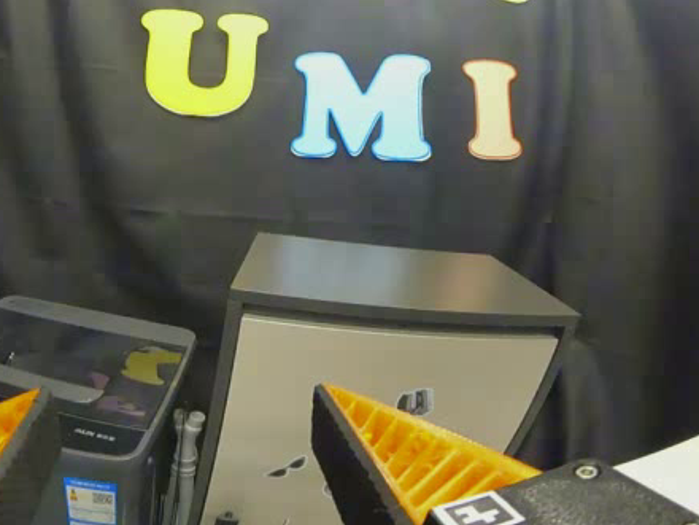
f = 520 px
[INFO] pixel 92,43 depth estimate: 36 inches
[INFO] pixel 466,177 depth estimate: 48 inches
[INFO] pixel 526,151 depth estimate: 50 inches
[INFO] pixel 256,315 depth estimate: 19 inches
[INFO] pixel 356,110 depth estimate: 45 inches
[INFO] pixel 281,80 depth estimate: 43 inches
